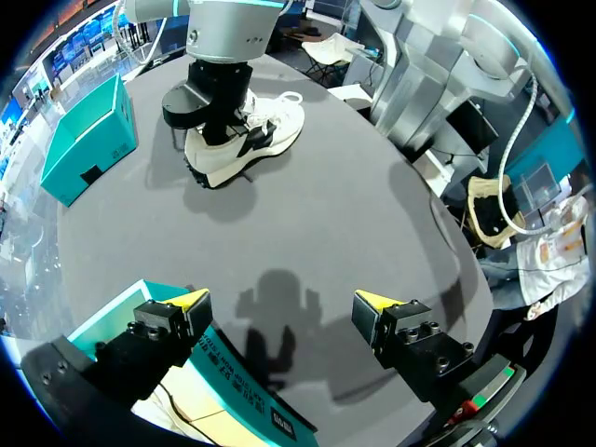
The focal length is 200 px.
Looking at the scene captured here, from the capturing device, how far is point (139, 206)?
324 millimetres

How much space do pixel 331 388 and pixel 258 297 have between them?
220 mm

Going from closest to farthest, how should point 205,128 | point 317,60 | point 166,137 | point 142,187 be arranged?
point 205,128, point 142,187, point 166,137, point 317,60

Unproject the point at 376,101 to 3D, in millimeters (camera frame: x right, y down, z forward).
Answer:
(408, -587, 752)

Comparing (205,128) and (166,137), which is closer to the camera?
(205,128)

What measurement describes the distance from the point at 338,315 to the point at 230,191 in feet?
0.992

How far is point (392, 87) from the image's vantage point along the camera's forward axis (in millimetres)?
603

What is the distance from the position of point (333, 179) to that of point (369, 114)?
0.812 meters

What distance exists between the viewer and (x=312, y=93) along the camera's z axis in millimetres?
531

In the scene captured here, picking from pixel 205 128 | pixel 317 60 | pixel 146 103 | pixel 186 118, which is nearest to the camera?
pixel 186 118

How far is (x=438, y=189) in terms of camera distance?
2.506 feet

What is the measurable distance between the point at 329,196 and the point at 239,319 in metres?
0.283

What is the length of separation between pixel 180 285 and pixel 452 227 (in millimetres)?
658

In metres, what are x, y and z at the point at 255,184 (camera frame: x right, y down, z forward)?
(-0.071, -0.075, 0.378)

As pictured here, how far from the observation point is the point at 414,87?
0.491 m

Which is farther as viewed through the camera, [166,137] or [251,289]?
[166,137]

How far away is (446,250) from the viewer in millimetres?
385

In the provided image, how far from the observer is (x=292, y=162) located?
1.345ft

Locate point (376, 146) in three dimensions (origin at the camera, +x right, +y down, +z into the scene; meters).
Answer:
(0.231, -0.208, 0.473)

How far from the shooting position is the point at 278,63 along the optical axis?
0.601 m

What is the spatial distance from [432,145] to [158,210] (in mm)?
1323

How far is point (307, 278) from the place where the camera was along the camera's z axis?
1.066ft

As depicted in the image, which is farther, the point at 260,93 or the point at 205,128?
the point at 260,93
